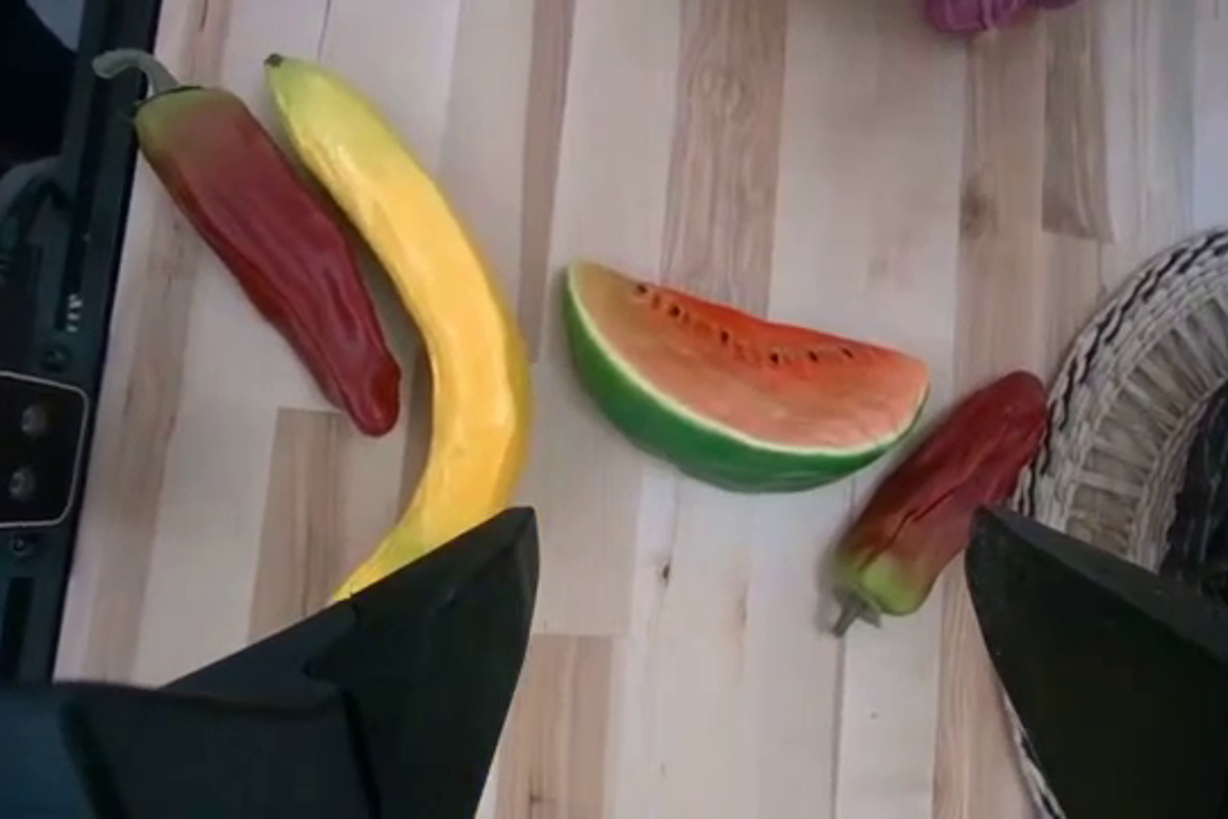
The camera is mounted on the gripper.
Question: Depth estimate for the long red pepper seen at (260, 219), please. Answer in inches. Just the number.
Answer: 9.3

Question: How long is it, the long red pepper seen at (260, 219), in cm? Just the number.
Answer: 15.4

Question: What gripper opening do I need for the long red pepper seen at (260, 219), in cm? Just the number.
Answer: 3.9

